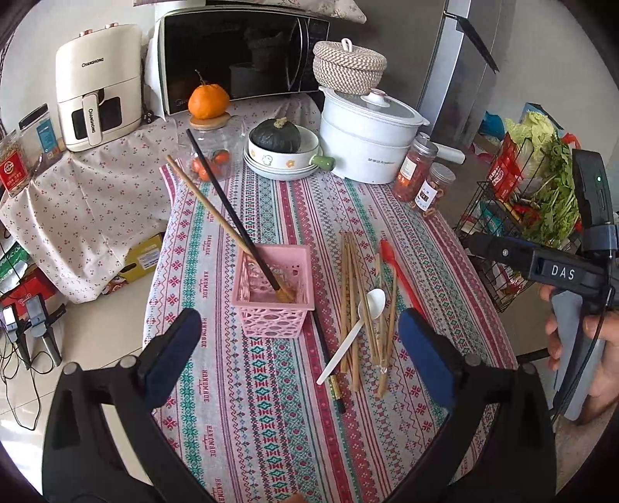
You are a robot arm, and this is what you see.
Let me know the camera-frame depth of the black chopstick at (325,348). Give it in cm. approx. 28 cm
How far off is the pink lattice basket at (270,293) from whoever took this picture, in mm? approx. 297 mm
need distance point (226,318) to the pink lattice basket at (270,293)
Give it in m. approx. 0.07 m
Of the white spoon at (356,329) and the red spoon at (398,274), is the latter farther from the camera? yes
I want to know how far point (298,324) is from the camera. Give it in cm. approx. 25 cm
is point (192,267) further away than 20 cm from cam yes
